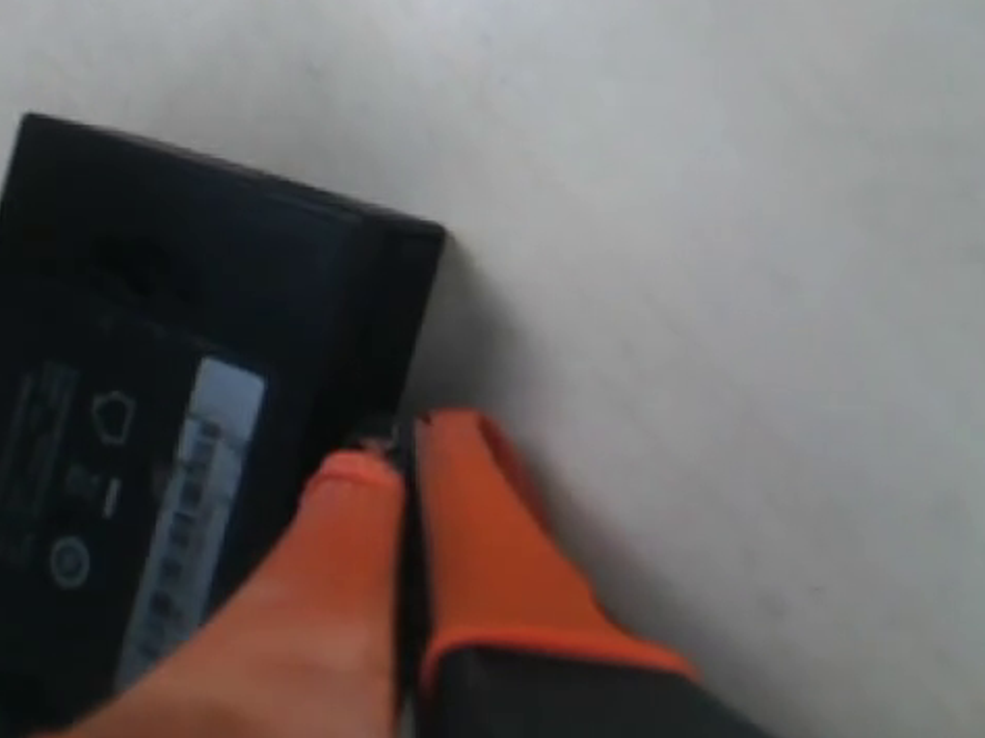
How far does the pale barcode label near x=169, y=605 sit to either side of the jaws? 0.025 m left
